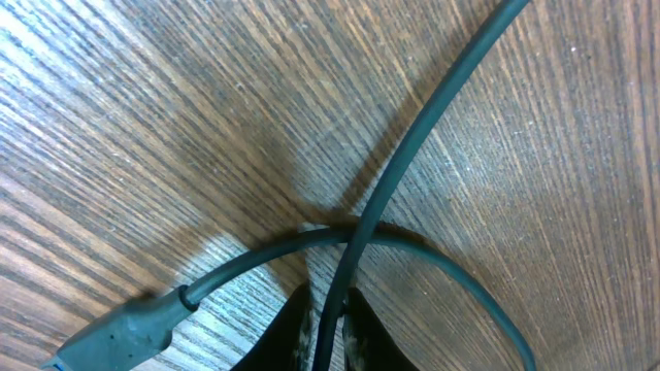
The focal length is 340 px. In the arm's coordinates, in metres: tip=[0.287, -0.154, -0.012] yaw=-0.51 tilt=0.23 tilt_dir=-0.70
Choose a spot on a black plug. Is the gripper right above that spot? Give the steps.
Black plug: at (127, 336)
Going straight down, the gripper lands at: (327, 304)
Error right in the picture ≈ -0.050 m
Error up in the picture ≈ 0.005 m (as if seen from straight overhead; perspective puts the point's pixel below the landing spot)
Picture right, in the arm's axes = (cos(yaw), sin(yaw)) = (cos(-0.51), sin(-0.51)) = (0.873, -0.488)
Picture up, in the arm's axes = (-sin(yaw), cos(yaw)) = (0.488, 0.873)
Move = error right × picture right + error up × picture up = -0.050 × (0.873, -0.488) + 0.005 × (0.488, 0.873) = (-0.041, 0.029) m
Goal = tip + move = (0.287, -0.154) + (-0.041, 0.029) = (0.246, -0.125) m
Length of the move = √((-0.041)² + 0.029²) = 0.050 m
Lined up (within 0.02 m)? 0.050 ≥ 0.02, so no
